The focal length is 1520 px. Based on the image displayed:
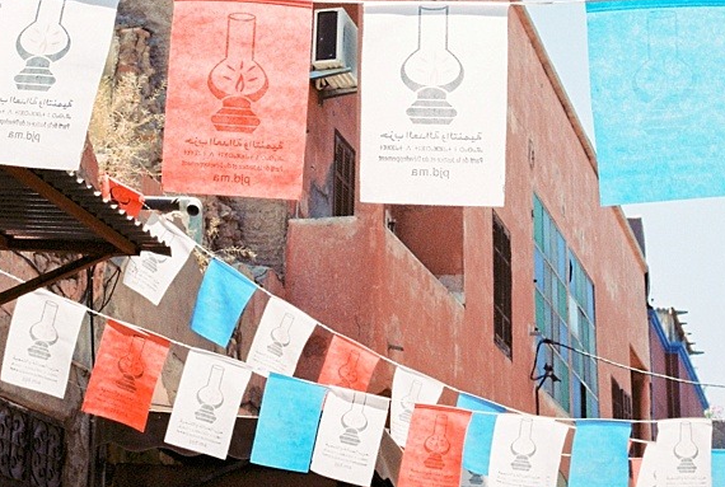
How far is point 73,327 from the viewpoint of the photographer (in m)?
9.06

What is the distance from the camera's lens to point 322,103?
14.1m

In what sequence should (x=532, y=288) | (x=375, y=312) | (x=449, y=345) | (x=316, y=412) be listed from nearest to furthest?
(x=316, y=412) < (x=375, y=312) < (x=449, y=345) < (x=532, y=288)

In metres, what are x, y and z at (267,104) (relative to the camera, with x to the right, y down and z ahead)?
(-0.42, -0.61, 6.63)

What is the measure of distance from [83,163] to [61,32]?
13.5ft

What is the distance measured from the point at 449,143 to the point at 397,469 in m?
4.86

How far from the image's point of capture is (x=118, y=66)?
1361cm

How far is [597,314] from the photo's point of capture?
2401 centimetres

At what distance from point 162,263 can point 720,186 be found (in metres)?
4.59

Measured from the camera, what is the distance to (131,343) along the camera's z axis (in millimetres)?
9324

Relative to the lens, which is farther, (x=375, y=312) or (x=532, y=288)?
(x=532, y=288)

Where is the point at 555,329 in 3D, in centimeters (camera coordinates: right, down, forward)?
(258, 115, 2050)

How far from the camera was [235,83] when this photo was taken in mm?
6643

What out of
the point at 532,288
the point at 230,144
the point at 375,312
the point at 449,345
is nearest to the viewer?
the point at 230,144

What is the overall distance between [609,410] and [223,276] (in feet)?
48.0

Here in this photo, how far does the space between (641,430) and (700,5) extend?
835 inches

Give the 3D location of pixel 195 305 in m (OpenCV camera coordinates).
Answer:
(-1.24, 0.46, 11.20)

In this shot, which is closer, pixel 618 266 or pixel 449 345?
pixel 449 345

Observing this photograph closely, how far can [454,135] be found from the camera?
6642 millimetres

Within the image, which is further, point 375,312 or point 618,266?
point 618,266

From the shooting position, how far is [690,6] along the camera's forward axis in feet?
22.3

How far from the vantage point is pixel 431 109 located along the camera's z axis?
263 inches

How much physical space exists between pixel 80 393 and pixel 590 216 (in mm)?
14784
